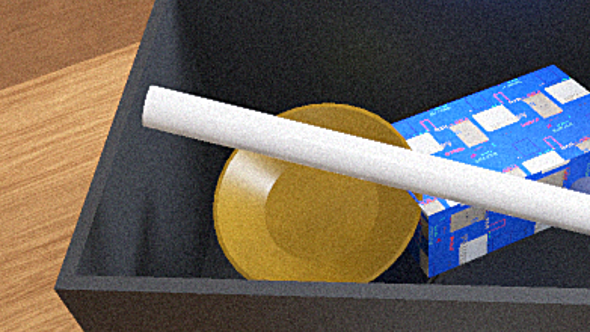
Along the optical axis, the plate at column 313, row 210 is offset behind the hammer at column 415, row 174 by 2.9 in.
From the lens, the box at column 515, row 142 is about 21.6 in away.
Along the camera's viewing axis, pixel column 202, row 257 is 28.4 in out.
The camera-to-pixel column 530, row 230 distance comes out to 22.1 in.
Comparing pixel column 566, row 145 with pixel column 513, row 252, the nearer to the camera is pixel column 566, row 145.
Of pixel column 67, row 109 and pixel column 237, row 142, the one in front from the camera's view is pixel column 237, row 142.
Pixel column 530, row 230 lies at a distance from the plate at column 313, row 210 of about 6.3 in.
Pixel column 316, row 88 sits 27.9 in from the camera.
